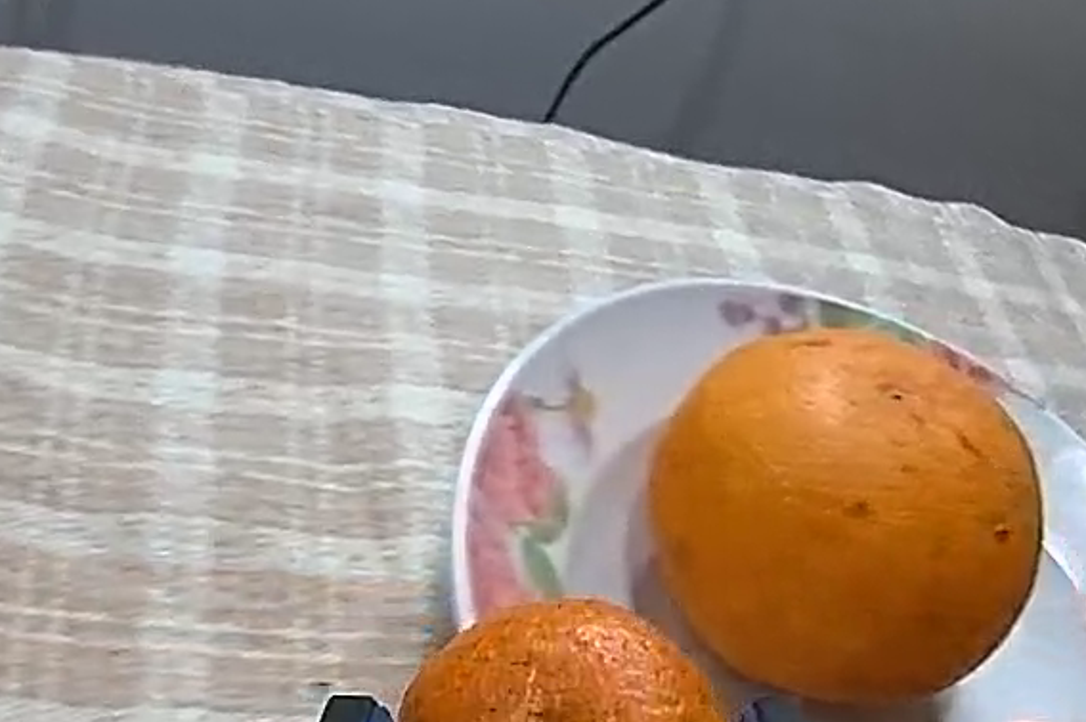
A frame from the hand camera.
1. Right or left: which direction should I push the large orange @ column 849, row 514 to close its gap with the photo's centre line?
A. left B. right
A
2. From the viewpoint of someone looking out from the camera, is the large orange @ column 849, row 514 on their right or left?
A. left B. right
B
